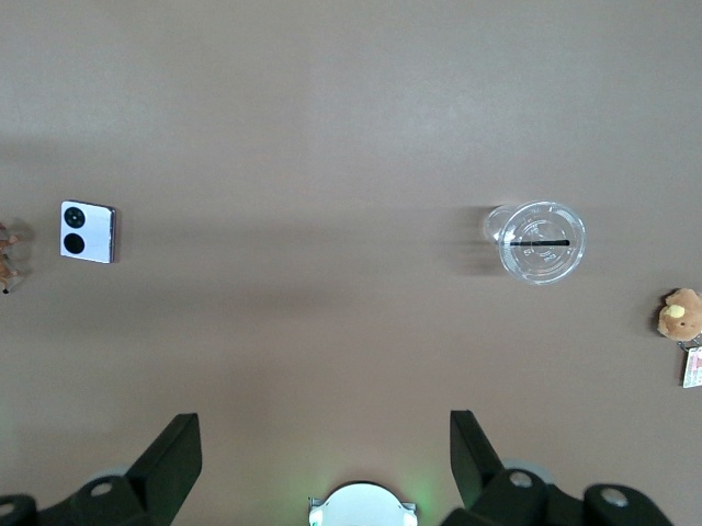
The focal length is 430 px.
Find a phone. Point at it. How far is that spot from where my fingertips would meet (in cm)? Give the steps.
Where the fingertips would meet: at (325, 419), depth ≈ 16.4 cm
Phone: at (89, 224), depth ≈ 62.2 cm
Ahead = object depth - fingertip depth = 62.2 - 16.4 = 45.8 cm
Right of the fingertips ≈ -37.9 cm
Down from the fingertips ≈ -12.0 cm
Distance = sqrt(ahead^2 + right^2 + down^2) = sqrt(45.8^2 + (-37.9)^2 + (-12.0)^2) = 60.6 cm
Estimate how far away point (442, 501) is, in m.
0.736
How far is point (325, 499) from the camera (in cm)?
74.3
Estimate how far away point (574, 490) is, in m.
0.722
